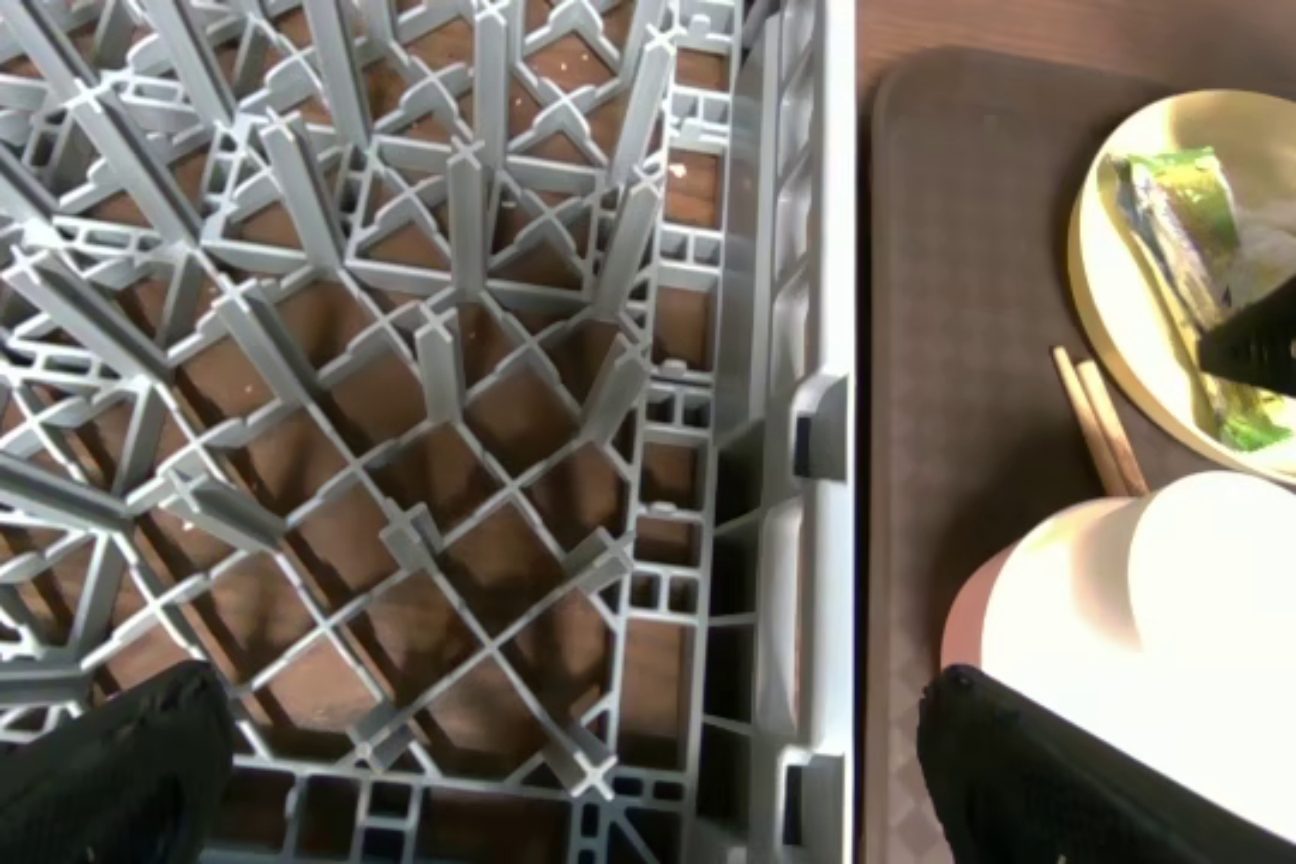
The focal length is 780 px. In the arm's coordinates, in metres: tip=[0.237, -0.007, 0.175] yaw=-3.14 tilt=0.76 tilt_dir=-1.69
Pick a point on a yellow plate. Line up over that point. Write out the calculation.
Yellow plate: pixel (1268, 135)
Going straight down, the gripper lands at: (502, 687)
Gap right in the picture ≈ 0.338 m
Gap up in the picture ≈ 0.240 m
Picture right, in the arm's axes = (cos(yaw), sin(yaw)) = (cos(-3.14), sin(-3.14)) = (-1.000, -0.002)
Picture up, in the arm's axes = (-sin(yaw), cos(yaw)) = (0.002, -1.000)
Move = gap right · picture right + gap up · picture up = 0.338 · (-1.000, -0.002) + 0.240 · (0.002, -1.000) = (-0.338, -0.241) m
New position = tip + move = (0.237, -0.007) + (-0.338, -0.241) = (-0.101, -0.248) m
Length of the move = √((-0.338)² + (-0.241)²) = 0.415 m
Lined up before the move (within 0.02 m)? 0.415 ≥ 0.02, so no
